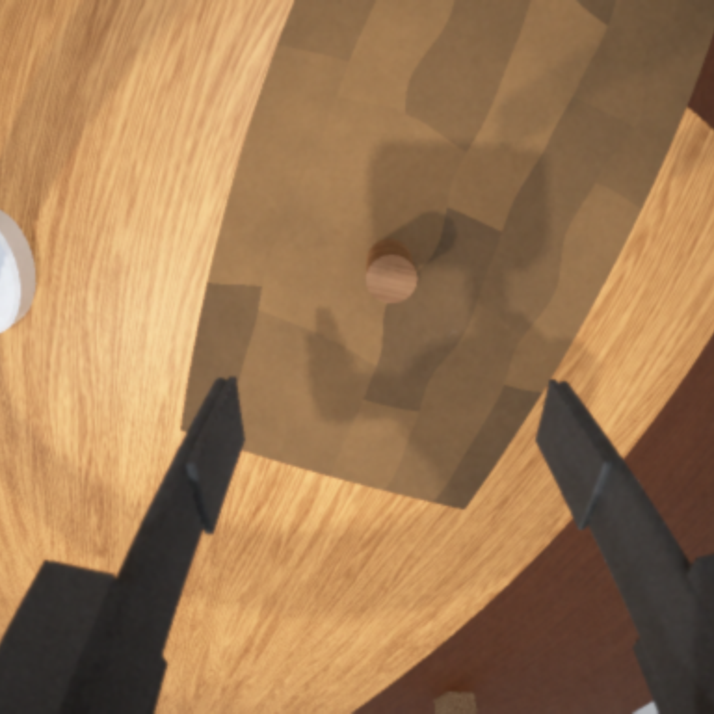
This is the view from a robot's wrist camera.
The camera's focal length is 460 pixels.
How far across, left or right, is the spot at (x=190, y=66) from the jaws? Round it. left: 4 in
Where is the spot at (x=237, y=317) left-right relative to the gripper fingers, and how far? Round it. left: 3 in
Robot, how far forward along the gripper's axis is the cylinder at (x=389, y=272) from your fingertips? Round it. roughly 4 in
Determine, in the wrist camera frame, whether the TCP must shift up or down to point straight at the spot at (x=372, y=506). down
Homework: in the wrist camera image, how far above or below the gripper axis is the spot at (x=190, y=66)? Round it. up: 5 in
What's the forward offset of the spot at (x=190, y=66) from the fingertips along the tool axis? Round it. roughly 6 in
